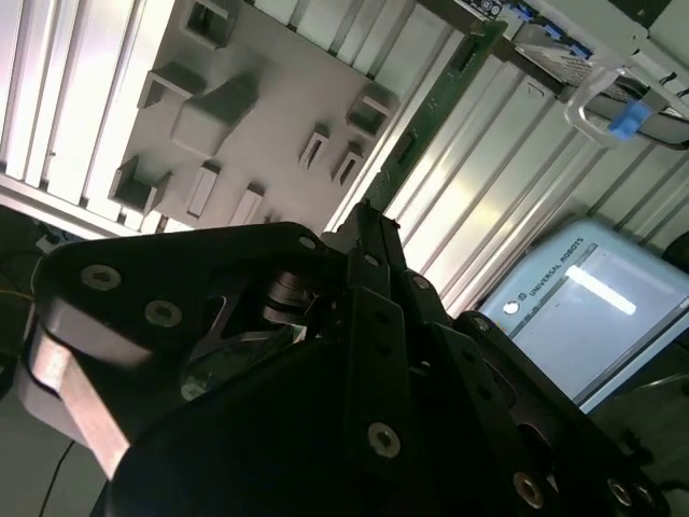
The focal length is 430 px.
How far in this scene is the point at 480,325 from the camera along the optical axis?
0.12m

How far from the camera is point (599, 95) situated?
0.954 ft

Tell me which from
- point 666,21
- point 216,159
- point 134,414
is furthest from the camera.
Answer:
point 216,159

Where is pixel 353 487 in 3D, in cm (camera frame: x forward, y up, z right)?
(6.3, -3.4, 0.2)

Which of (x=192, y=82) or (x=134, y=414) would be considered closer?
(x=134, y=414)

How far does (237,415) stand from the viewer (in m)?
0.07

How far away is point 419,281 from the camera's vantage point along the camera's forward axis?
132mm

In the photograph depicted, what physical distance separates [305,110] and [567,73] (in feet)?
0.73

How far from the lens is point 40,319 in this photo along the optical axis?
71mm

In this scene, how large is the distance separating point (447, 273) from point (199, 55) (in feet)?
1.10

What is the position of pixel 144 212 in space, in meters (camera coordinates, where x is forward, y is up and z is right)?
(0.396, 0.040, -0.185)

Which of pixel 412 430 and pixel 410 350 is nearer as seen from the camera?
pixel 412 430

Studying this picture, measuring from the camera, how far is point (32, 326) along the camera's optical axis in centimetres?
7.5

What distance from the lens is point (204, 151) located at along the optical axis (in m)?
0.27

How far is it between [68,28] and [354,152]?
267 millimetres

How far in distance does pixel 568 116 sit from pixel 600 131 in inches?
0.95

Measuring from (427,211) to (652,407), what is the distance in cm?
198.3

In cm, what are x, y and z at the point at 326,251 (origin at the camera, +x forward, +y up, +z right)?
(12.1, 0.1, -0.5)

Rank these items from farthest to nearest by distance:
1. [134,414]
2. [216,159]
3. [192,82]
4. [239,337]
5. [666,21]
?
[216,159] → [192,82] → [666,21] → [239,337] → [134,414]

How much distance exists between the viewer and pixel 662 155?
16.74 inches

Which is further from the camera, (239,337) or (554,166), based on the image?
(554,166)

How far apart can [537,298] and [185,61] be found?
1.403 ft

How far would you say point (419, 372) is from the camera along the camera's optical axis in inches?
3.84
